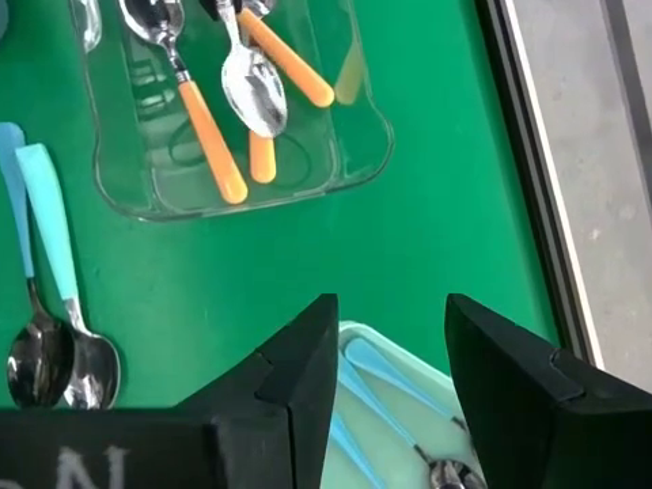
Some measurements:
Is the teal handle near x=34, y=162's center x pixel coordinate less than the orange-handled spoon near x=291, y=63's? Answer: yes
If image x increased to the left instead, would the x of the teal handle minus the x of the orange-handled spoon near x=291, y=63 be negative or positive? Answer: positive
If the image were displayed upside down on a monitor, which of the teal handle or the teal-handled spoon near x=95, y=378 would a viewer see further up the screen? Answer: the teal-handled spoon
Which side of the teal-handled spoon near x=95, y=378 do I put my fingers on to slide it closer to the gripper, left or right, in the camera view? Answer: left
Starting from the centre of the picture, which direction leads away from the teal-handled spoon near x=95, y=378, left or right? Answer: right
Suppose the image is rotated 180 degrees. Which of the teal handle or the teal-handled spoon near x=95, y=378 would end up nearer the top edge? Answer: the teal-handled spoon
